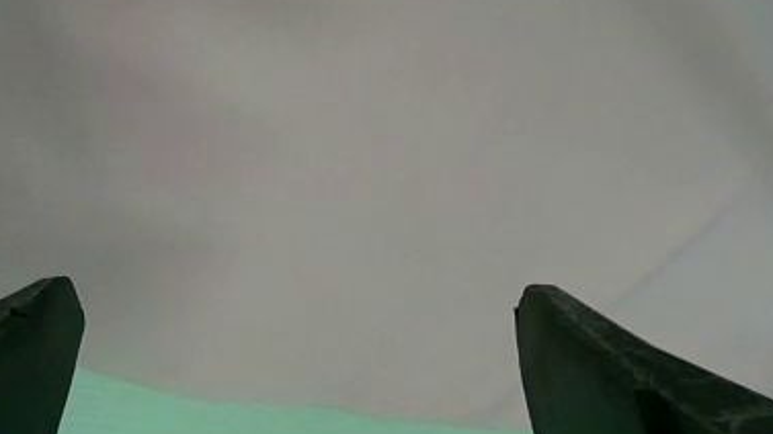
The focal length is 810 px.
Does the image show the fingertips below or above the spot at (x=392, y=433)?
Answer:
above
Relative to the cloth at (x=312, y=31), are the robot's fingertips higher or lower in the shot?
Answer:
lower
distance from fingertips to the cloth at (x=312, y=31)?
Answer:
0.076 meters
